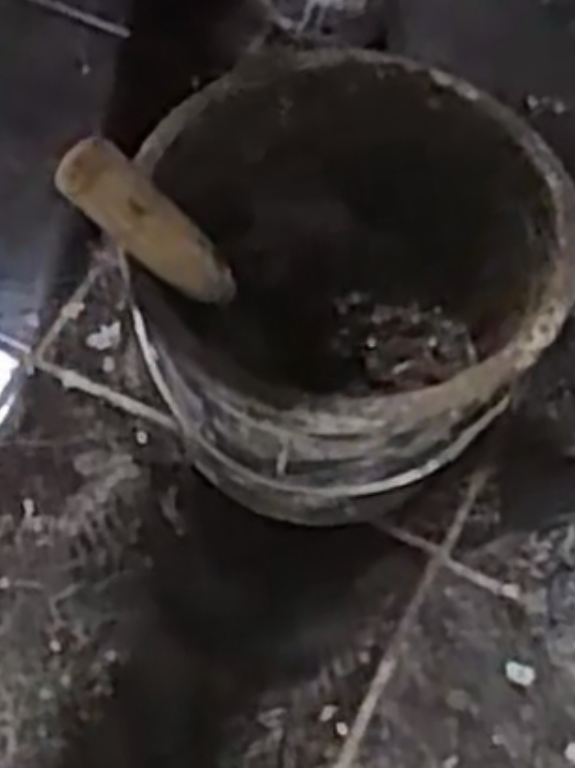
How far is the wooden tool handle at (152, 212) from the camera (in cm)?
72.0
